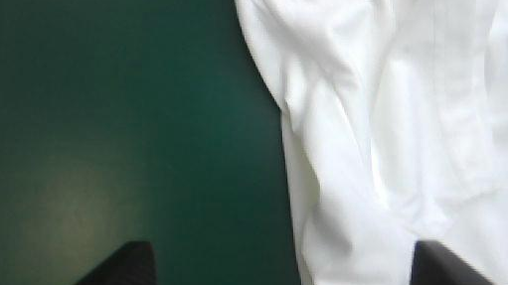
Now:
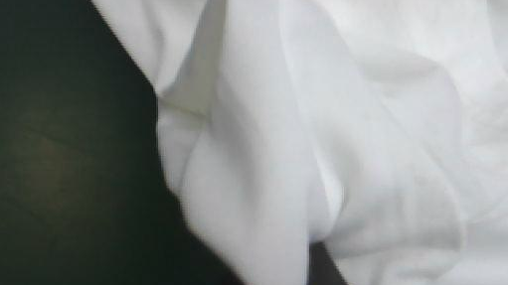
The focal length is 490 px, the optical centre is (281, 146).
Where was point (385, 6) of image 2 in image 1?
[423, 53]
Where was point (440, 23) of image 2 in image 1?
[458, 65]
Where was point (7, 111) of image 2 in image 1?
[175, 105]
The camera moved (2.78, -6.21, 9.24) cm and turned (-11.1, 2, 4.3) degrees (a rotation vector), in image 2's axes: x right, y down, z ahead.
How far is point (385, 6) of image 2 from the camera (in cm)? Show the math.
Match in image 1: (423, 53)
Lens distortion: small
Without the rotation = (423, 53) rotated by (11.1, -2, -4.3) degrees = (401, -60)
Disparity in y = -60 − 6 = -66 px
Pixels from centre = -60 − 146 = -206 px
Depth = (focal length × move down − pixels from centre × move ahead) ÷ disparity = (490 × (-6.21) − (-206) × 9.24) ÷ (-66) = (-3042.9 − (-1903.44)) ÷ (-66) = -1139.46 ÷ (-66) = 17.3 cm
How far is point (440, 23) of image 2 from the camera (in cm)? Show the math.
Match in image 1: (458, 65)
Lens distortion: small
Without the rotation = (458, 65) rotated by (11.1, -2, -4.3) degrees = (438, -49)
Disparity in y = -49 − 23 = -72 px
Pixels from centre = -49 − 146 = -195 px
Depth = (focal length × move down − pixels from centre × move ahead) ÷ disparity = (490 × (-6.21) − (-195) × 9.24) ÷ (-72) = (-3042.9 − (-1801.8)) ÷ (-72) = -1241.1 ÷ (-72) = 17.2 cm
